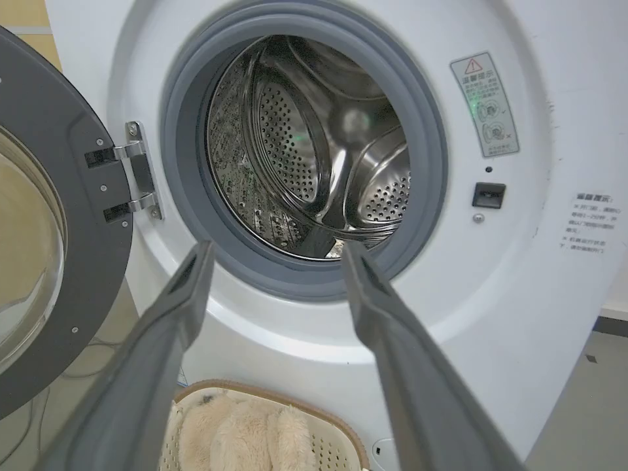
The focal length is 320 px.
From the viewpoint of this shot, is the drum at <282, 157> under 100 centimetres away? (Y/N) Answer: Y
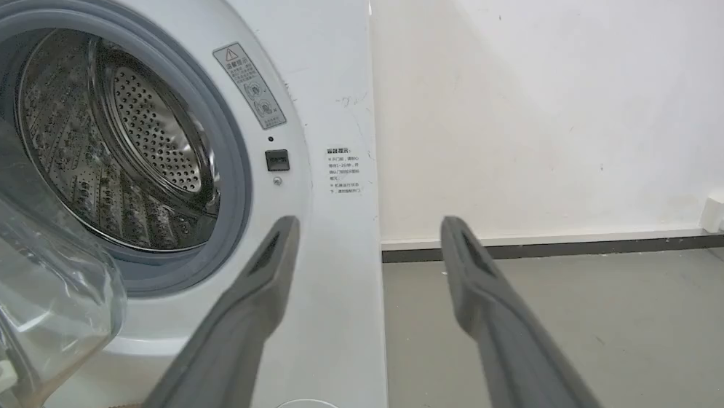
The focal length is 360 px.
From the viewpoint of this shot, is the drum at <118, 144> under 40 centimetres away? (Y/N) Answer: N
